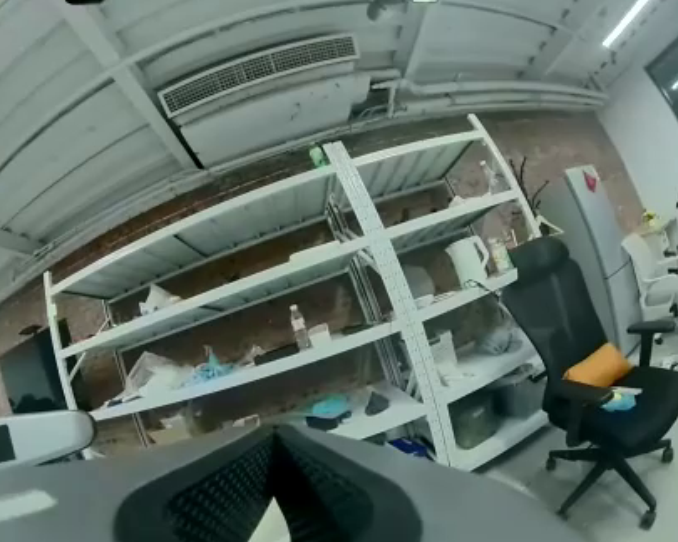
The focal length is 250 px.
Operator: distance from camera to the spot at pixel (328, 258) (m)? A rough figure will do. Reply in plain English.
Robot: The spot at pixel (328, 258) has a depth from the camera of 1.2 m.
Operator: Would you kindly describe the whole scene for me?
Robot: This is an indoor room with tall white shelving units holding bottles, plastic bags, a kettle and other assorted items. A high-backed office chair stands to the right, and an air-conditioning unit with a long grille hangs near the ceiling. The view is tilted and curved, as if taken through a wide-angle lens.
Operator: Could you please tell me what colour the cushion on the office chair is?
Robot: The cushion on the office chair is orange.
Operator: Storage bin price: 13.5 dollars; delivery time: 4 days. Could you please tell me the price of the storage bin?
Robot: The storage bin costs 13.5 dollars.
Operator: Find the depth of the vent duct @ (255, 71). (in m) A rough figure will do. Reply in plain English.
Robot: In camera coordinates, the vent duct @ (255, 71) has a depth of 1.3 m.
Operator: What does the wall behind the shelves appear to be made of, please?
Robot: The wall behind the shelves appears to be made of brick.
